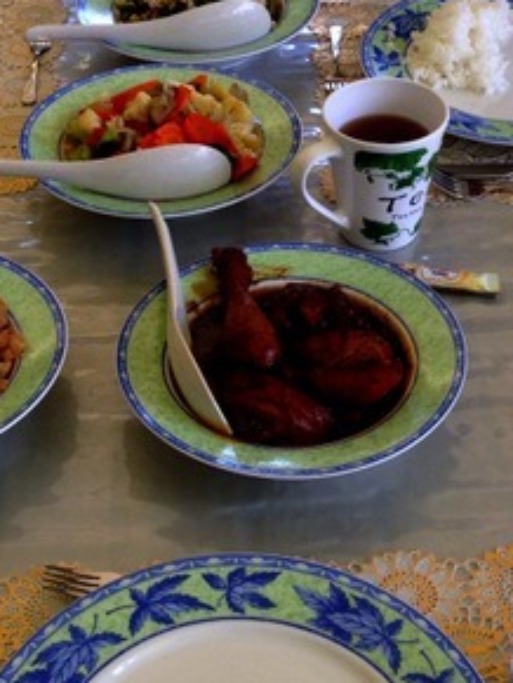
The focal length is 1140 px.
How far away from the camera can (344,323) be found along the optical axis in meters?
0.89

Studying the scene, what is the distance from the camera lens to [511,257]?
3.43ft

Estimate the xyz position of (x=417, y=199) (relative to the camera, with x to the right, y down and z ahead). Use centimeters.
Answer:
(14, -13, 102)

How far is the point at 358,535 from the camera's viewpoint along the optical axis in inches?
31.7

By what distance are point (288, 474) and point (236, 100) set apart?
0.52 m

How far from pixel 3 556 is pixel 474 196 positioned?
0.58 metres

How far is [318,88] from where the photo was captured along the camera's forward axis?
1.31 meters

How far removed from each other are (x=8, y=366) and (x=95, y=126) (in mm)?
336

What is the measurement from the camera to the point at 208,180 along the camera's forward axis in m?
1.07

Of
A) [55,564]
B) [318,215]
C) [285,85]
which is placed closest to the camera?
[55,564]

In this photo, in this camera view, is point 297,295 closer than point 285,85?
Yes

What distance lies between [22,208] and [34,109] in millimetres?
115

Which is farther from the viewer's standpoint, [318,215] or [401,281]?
[318,215]

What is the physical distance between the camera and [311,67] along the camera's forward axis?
135 cm

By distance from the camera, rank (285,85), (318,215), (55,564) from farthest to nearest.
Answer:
(285,85) → (318,215) → (55,564)

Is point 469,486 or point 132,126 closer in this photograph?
point 469,486

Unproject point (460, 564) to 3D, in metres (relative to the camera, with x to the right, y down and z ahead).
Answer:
(0.14, 0.15, 0.78)

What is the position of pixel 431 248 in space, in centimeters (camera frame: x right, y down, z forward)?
(16, -9, 106)

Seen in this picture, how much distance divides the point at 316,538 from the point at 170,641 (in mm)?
154

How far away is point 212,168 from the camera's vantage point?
3.49 feet

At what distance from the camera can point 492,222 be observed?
1085mm

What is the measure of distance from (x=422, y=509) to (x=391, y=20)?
682 mm

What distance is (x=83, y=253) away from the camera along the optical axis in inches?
42.4
